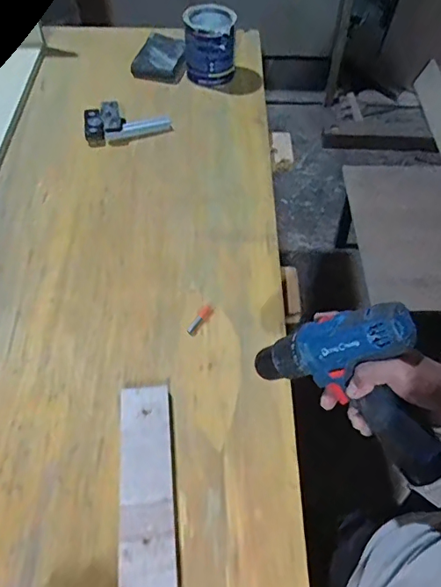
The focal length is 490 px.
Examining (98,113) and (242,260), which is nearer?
(242,260)

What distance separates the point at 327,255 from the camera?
1774 millimetres

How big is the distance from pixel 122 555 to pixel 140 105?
34.36 inches

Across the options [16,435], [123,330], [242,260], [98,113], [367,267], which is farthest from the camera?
[367,267]

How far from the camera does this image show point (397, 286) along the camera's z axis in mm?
1341

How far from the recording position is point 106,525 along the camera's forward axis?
55.7 cm

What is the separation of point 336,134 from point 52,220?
1.71 m

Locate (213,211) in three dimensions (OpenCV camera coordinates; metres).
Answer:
(-0.011, -0.143, 0.859)

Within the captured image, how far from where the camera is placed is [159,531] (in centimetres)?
54.1

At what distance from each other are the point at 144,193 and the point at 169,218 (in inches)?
2.97

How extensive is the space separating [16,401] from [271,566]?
380 millimetres

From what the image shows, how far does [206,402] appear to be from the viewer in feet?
2.12

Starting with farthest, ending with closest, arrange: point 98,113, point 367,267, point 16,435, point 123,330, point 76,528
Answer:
point 367,267 > point 98,113 > point 123,330 > point 16,435 > point 76,528

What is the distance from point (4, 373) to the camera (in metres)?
0.67

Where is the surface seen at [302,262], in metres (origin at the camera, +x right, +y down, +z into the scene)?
(0.298, -0.113, 1.770)

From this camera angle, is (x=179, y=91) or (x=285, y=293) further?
(x=179, y=91)

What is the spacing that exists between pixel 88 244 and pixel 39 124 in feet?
1.22

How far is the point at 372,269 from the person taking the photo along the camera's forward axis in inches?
53.63

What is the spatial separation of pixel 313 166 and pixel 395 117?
0.56m

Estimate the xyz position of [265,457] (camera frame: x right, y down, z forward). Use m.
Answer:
(0.057, 0.206, 0.608)

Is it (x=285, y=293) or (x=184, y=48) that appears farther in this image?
(x=184, y=48)

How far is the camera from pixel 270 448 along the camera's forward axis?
2.018ft

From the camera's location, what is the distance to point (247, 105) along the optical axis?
3.374 feet
